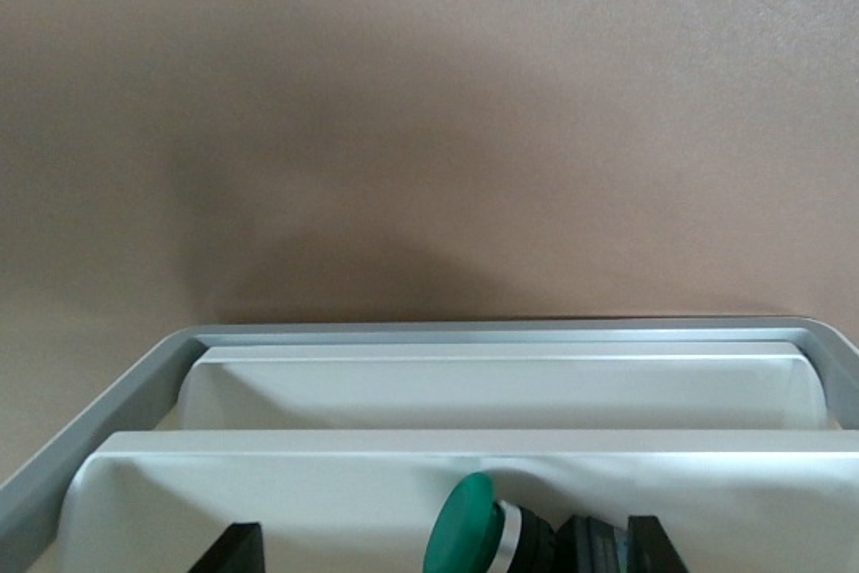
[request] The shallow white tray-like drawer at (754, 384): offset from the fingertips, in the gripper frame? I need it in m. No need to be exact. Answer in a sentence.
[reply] In the end effector's own frame, reaching the shallow white tray-like drawer at (754, 384) takes a move of 0.12 m right, 0.02 m up and 0.08 m forward.
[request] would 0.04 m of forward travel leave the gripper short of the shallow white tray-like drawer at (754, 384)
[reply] yep
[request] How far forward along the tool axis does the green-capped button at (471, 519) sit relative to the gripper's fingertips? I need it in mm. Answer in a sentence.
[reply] Looking down the gripper's axis, the fingertips are behind the green-capped button at (471, 519) by 12 mm.
